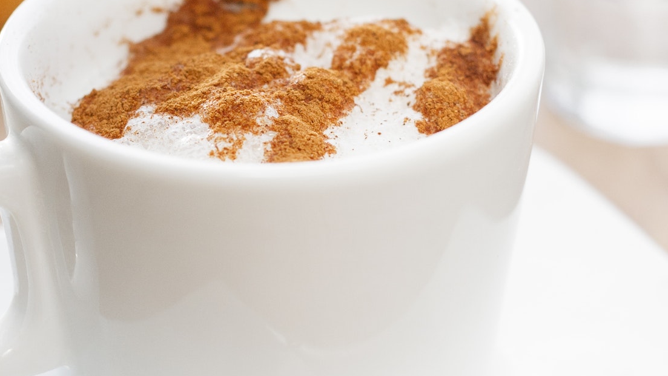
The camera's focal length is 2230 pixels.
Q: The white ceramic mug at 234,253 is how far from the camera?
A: 0.332 m
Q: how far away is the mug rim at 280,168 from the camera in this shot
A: 0.328 m
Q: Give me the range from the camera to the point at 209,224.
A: 0.331 m
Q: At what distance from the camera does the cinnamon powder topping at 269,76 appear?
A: 0.368 m
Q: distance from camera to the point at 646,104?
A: 0.512 m
